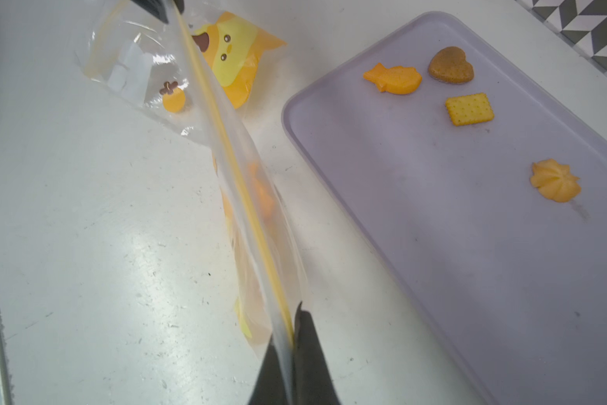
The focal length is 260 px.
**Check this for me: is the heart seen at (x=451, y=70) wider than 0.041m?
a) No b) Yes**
b)

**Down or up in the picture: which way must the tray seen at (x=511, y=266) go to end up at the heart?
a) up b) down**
a)

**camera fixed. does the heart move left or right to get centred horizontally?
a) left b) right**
a)

